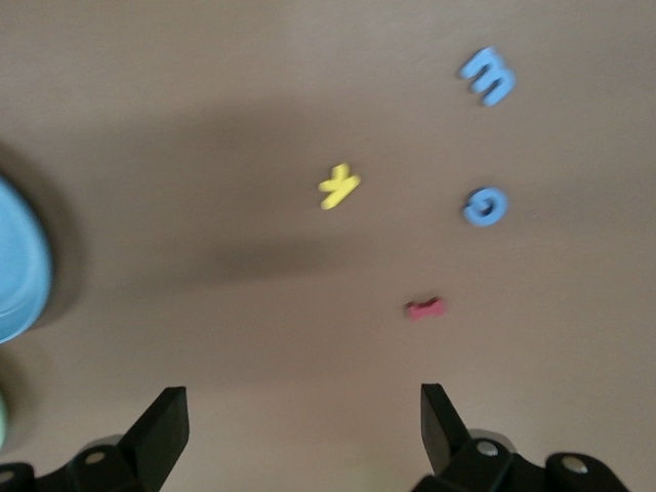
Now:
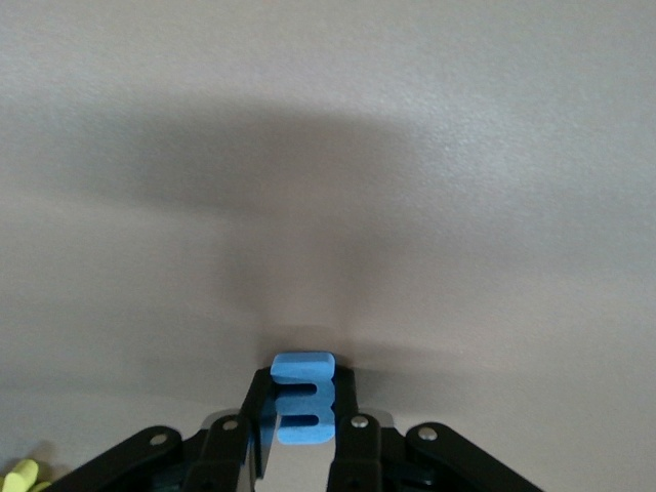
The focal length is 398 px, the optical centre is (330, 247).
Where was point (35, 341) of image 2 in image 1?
[335, 87]
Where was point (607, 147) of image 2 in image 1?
out of view
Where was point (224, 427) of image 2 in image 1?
on the gripper
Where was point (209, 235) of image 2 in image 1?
out of view
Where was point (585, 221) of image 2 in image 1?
out of view
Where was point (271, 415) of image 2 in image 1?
on the gripper
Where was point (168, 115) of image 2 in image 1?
out of view
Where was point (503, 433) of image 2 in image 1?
[594, 62]
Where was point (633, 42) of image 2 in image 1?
out of view
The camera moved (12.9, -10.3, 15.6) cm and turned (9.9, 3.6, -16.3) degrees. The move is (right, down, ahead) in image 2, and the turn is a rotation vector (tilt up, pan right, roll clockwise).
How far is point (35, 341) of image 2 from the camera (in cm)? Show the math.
In image 1: (335, 87)
Lens distortion: small
With the camera's turn undone = (335, 87) rotated by (-9.9, -3.6, 16.3) degrees = (344, 166)
Shift in x = 344 − 35 = 309 px
Pixels from centre = 344 − 330 = 14 px
Depth = (focal length × move right − pixels from centre × move ahead) ÷ shift = (398 × 12.9 − 14 × 15.6) ÷ 309 = (5134.2 − 218.4) ÷ 309 = 4915.8 ÷ 309 = 15.9 cm
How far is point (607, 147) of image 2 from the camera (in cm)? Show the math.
In image 1: out of view, so can't triangulate
Estimated depth ≈ 13.2 cm
